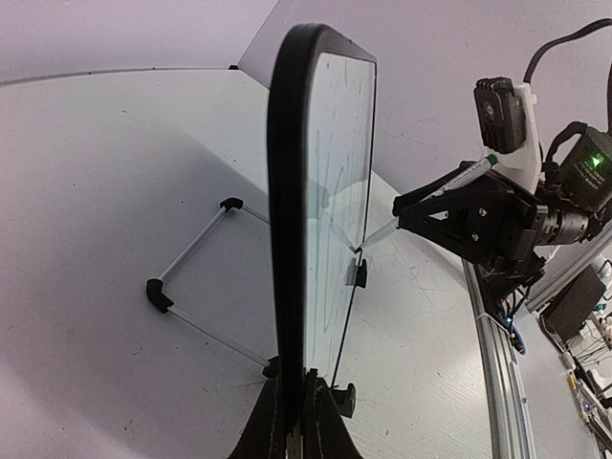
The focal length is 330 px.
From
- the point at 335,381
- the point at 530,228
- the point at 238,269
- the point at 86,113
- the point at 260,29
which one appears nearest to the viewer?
the point at 530,228

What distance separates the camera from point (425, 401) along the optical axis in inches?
11.27

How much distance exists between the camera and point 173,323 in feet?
0.673

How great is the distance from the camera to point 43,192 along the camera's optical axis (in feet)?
0.669

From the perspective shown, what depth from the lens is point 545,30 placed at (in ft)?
1.645

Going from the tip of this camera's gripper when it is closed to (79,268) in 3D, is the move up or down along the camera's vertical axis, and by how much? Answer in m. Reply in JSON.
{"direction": "up", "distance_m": 0.021}

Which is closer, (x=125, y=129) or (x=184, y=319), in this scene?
(x=184, y=319)

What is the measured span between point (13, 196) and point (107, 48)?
325 millimetres

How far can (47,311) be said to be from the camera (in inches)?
6.00

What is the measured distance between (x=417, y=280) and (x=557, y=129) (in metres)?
0.545

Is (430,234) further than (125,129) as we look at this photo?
No

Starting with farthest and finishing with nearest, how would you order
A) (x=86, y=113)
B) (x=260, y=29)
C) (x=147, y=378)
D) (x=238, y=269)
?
(x=260, y=29)
(x=86, y=113)
(x=238, y=269)
(x=147, y=378)

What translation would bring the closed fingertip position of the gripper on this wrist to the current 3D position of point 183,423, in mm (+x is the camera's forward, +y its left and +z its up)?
(65, 68, -66)

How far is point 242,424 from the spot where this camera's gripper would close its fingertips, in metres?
0.119

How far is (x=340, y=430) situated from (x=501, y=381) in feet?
1.544

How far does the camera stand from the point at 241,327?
0.777ft

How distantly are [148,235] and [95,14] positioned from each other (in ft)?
1.111

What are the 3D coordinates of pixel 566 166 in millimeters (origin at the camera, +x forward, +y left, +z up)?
(209, -229, 48)

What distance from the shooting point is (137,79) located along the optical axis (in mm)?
420

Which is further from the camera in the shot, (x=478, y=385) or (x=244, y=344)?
(x=478, y=385)

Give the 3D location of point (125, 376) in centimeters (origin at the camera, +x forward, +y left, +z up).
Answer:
(15.9, 10.1, -9.0)

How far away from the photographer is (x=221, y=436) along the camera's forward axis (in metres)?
0.165

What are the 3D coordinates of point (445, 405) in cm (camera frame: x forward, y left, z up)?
(29.6, -16.3, -20.2)

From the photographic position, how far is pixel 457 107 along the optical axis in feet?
2.156

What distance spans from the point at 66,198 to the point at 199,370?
0.170 meters

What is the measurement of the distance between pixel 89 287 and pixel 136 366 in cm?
6.2

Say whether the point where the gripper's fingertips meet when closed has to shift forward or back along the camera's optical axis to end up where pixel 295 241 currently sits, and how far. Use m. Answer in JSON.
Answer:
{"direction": "back", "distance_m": 0.036}
